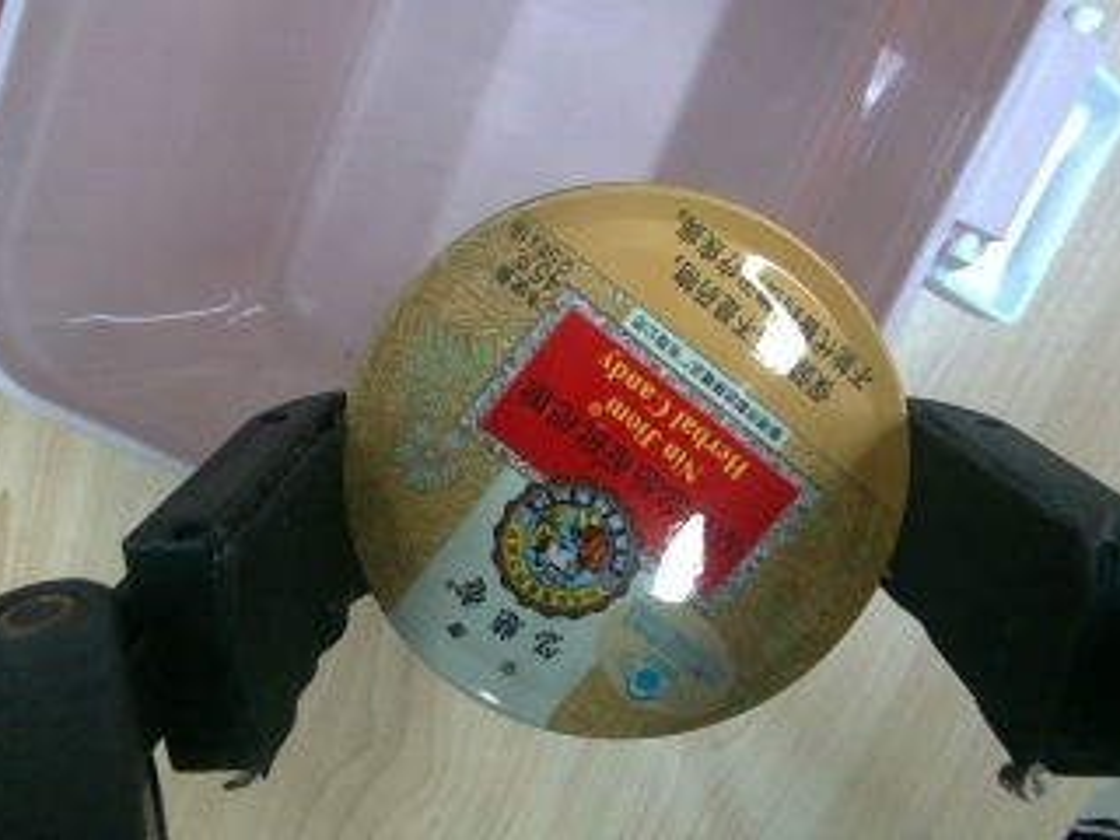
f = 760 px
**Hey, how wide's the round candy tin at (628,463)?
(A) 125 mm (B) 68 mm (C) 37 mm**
B

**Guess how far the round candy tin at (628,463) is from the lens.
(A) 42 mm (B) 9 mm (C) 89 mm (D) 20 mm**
C

